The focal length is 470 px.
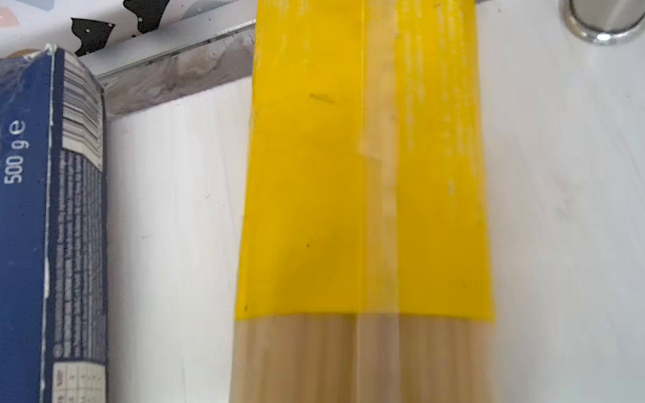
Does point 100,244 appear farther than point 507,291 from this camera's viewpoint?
Yes

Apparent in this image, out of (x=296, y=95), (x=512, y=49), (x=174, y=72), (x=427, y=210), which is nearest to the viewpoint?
(x=427, y=210)

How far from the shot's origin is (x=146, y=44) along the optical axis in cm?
31.6

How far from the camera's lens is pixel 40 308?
0.141m

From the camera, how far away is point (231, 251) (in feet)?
0.556

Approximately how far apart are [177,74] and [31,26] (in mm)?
95

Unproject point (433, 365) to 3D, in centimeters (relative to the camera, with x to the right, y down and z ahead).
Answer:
(2.9, 4.0, 12.0)

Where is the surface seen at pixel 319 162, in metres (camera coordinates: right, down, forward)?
(-0.001, -0.011, 0.144)

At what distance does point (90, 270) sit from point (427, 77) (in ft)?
0.417

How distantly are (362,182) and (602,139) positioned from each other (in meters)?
0.086

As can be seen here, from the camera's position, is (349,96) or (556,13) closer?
(349,96)

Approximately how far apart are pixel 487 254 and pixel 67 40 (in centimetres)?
30.4

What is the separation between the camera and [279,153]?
0.150 meters

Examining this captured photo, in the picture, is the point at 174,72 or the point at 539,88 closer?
the point at 539,88

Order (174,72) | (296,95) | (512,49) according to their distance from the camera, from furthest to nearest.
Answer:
(174,72)
(512,49)
(296,95)

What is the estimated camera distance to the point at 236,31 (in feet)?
0.992

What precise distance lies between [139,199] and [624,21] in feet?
0.613

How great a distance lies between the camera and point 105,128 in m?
0.198

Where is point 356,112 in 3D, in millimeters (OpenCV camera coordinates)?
(11, -26, 147)

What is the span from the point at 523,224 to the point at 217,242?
10.6 centimetres

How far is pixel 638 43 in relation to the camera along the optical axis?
16.6 centimetres

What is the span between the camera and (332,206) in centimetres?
13.8

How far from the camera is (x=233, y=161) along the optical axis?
182 mm
